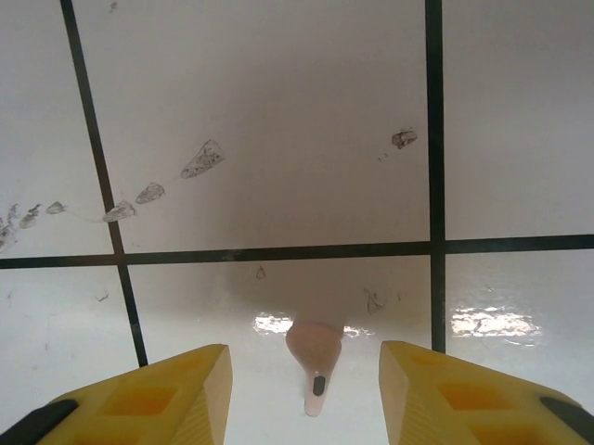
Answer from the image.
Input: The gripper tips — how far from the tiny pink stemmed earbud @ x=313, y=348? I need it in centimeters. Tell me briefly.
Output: The tiny pink stemmed earbud @ x=313, y=348 lies roughly 1.8 centimeters from the fingertips.
